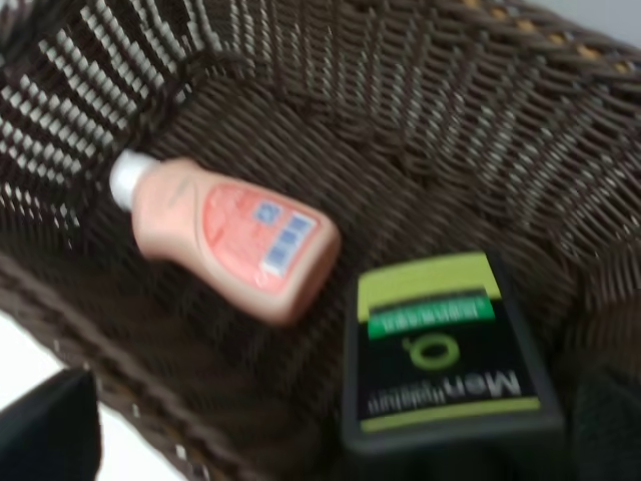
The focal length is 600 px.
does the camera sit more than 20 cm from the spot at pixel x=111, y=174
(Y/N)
Y
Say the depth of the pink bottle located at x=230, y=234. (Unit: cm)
25.2 cm or so.
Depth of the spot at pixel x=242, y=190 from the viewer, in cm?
About 26.2 cm from the camera.
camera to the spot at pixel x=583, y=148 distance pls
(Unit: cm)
I'd estimate 22.5 cm.
